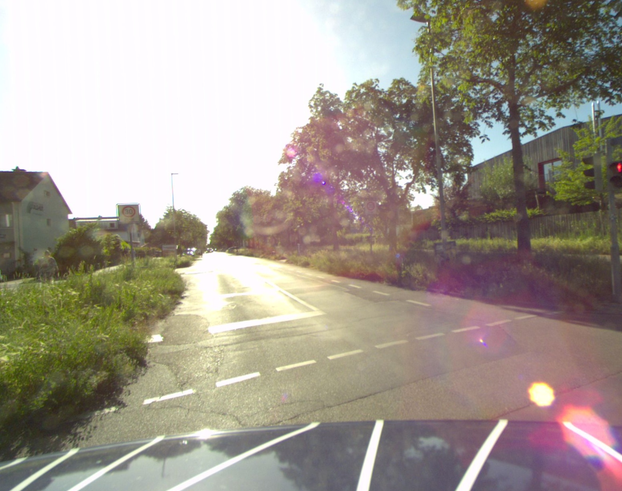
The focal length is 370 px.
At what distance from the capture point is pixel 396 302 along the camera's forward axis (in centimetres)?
914

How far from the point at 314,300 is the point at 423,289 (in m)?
3.19

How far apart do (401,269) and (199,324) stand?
243 inches

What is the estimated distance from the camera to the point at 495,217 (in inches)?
885

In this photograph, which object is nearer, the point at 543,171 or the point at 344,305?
the point at 344,305

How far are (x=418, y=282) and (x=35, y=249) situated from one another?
3665 centimetres

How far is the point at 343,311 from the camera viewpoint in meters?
8.72

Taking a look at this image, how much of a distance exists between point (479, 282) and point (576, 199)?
13752 millimetres

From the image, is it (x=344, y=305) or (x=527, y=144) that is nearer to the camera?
(x=344, y=305)

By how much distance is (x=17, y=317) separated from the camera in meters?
6.97

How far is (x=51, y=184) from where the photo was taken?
133 feet

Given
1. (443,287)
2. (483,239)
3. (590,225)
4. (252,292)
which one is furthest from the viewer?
(483,239)

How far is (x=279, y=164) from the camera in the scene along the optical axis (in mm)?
27557

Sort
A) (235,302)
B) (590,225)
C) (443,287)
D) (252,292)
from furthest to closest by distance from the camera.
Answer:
(590,225) > (252,292) > (235,302) > (443,287)

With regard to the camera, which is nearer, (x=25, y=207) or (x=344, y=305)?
(x=344, y=305)

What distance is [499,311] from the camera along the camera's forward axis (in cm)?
713

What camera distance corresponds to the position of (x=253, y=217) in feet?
202

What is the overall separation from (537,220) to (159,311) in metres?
19.6

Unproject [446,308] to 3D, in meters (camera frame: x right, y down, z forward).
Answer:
(3.09, 1.43, 7.84)

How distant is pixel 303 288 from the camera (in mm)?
13465

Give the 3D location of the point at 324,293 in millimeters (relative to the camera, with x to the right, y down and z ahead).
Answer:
(564, 1511, 11700)

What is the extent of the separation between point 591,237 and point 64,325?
19525 mm

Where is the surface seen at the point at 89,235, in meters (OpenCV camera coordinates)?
(-17.71, -0.92, 34.52)
